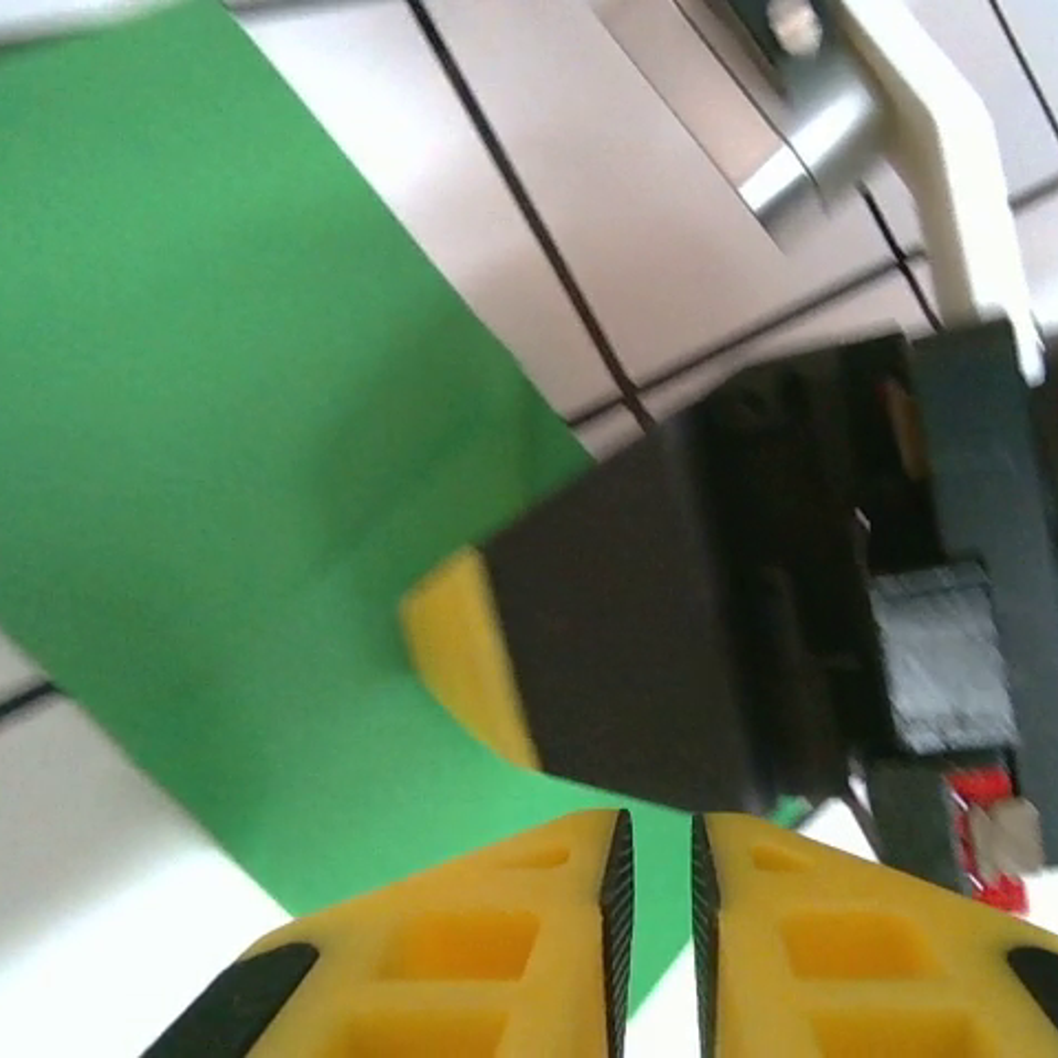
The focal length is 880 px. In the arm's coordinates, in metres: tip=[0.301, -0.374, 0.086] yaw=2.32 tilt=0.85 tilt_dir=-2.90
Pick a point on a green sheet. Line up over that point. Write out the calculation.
Green sheet: at (236, 417)
Spot straight below the gripper: (458, 812)
Offset right in the picture ≈ -0.045 m
Offset up in the picture ≈ 0.068 m
Picture right, in the arm's axes = (cos(yaw), sin(yaw)) = (cos(2.32), sin(2.32)) = (-0.681, 0.732)
Picture up, in the arm's axes = (-sin(yaw), cos(yaw)) = (-0.732, -0.681)
Move = offset right × picture right + offset up × picture up = -0.045 × (-0.681, 0.732) + 0.068 × (-0.732, -0.681) = (-0.019, -0.079) m
Goal = tip + move = (0.301, -0.374) + (-0.019, -0.079) = (0.282, -0.453) m
Length of the move = √((-0.019)² + (-0.079)²) = 0.081 m
Lined up before the move (within 0.02 m)? 0.081 ≥ 0.02, so no
